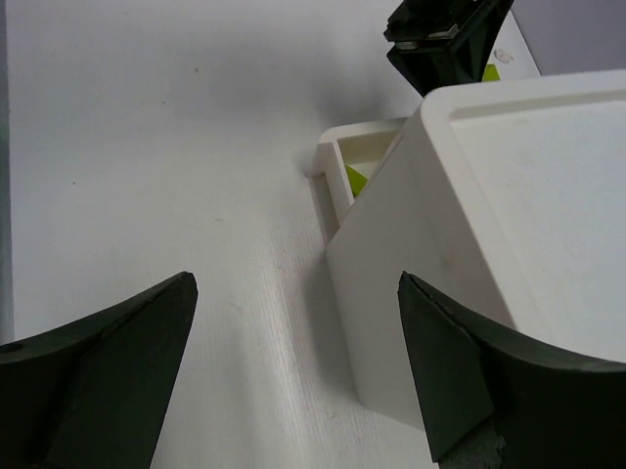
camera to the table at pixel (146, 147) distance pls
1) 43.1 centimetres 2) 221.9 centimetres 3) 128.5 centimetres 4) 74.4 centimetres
1) 43.1 centimetres

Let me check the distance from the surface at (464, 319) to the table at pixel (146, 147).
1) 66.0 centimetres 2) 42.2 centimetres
2) 42.2 centimetres

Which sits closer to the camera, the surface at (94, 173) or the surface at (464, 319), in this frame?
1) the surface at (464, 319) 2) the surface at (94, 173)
1) the surface at (464, 319)

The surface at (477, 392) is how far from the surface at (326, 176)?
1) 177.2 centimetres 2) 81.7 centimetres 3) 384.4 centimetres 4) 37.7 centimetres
4) 37.7 centimetres

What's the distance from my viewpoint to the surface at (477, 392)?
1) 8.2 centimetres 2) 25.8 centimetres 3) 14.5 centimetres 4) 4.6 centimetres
1) 8.2 centimetres

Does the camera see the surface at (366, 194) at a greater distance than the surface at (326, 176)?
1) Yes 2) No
2) No

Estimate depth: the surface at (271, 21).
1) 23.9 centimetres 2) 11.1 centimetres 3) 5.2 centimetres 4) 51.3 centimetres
4) 51.3 centimetres

